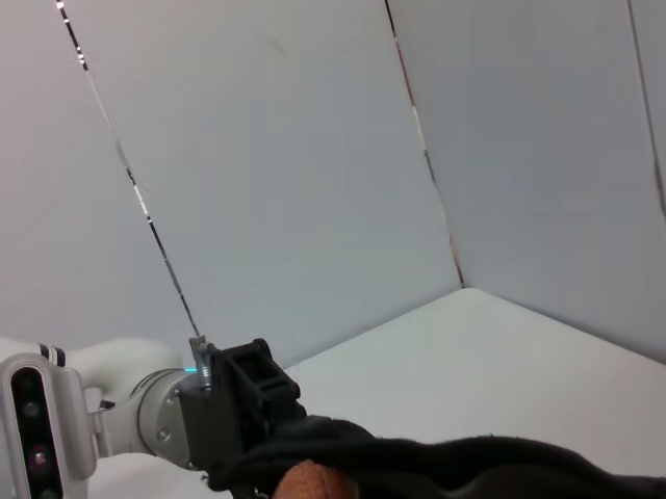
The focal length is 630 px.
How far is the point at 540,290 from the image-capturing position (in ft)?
2.642

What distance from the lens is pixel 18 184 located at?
0.750 metres

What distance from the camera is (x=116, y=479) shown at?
75.9 centimetres

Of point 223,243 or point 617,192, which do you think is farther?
point 223,243

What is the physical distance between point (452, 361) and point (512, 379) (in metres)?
0.095

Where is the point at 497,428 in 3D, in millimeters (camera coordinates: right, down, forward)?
(156, 175, 625)

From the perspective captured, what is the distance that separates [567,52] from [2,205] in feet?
2.120

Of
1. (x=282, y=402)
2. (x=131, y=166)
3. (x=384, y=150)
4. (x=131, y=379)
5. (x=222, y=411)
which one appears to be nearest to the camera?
(x=282, y=402)

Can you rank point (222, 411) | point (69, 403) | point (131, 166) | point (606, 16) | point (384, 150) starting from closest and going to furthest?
1. point (222, 411)
2. point (69, 403)
3. point (606, 16)
4. point (131, 166)
5. point (384, 150)

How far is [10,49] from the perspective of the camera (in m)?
0.722

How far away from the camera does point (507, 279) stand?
866 millimetres

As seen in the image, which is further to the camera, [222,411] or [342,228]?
[342,228]

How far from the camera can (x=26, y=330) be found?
78.4 centimetres

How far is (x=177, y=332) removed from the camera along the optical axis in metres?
0.851

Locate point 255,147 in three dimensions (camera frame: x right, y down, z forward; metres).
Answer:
(-0.112, -0.139, 0.839)

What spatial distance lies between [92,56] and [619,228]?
2.038 ft

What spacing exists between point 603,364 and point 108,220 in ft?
1.974

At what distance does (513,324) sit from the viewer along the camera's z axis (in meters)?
0.818

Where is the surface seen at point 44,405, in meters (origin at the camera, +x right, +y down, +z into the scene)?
(-0.158, 0.083, 0.341)

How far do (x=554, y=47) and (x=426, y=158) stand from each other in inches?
12.60

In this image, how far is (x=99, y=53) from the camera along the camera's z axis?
0.755 m

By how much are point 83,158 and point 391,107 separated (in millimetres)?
415

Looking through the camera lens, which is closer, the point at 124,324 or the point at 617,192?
the point at 617,192
